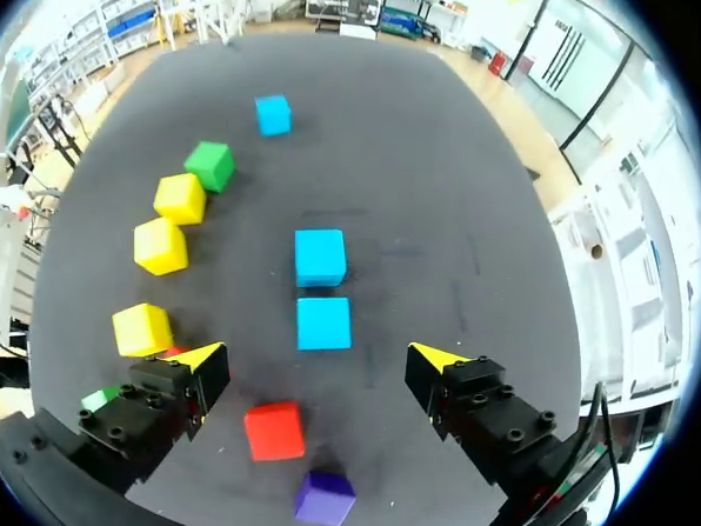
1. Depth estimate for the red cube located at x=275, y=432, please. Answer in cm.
11.0 cm
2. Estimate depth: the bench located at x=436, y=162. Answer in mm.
247 mm
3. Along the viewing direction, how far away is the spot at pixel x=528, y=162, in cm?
170.0 cm
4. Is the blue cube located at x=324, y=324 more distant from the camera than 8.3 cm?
Yes
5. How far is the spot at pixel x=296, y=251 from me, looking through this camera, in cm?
15.2 cm
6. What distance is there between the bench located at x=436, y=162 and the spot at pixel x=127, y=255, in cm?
32.2 cm
